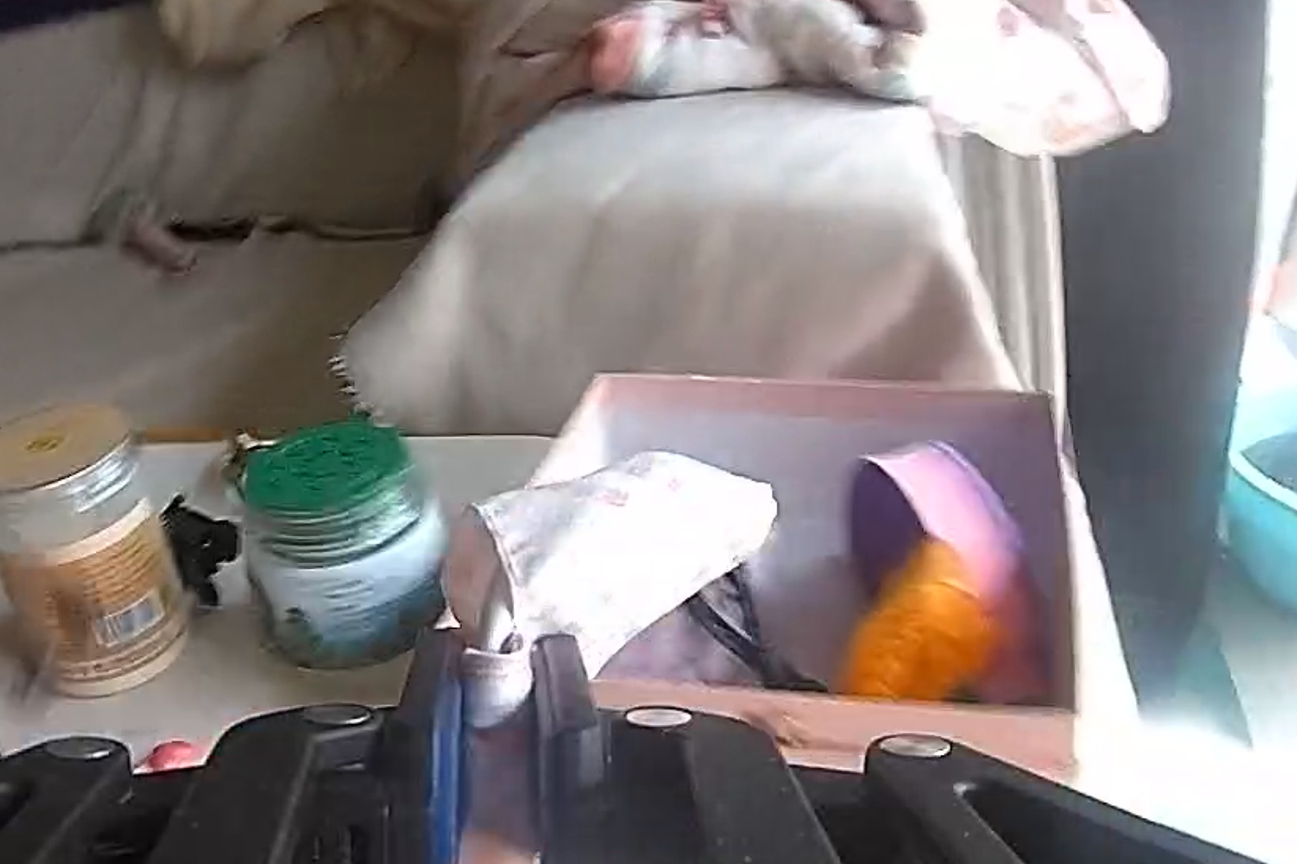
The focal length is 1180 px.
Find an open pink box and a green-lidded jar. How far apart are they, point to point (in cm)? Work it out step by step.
Open pink box: at (809, 396), depth ≈ 46.8 cm
Green-lidded jar: at (341, 555), depth ≈ 41.2 cm
Gap in the image plane ≈ 19.1 cm
Depth gap = 46.8 − 41.2 = 5.6 cm
Total distance = √(gap in the image plane² + depth gap²) = √(19.1² + 5.6²) = 19.9 cm
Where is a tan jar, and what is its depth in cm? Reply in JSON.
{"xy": [92, 562], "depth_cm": 42.7}
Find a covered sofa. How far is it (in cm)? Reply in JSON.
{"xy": [158, 281], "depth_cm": 113.5}
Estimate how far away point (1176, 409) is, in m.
1.036
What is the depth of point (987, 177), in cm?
86.0
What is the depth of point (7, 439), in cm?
44.5
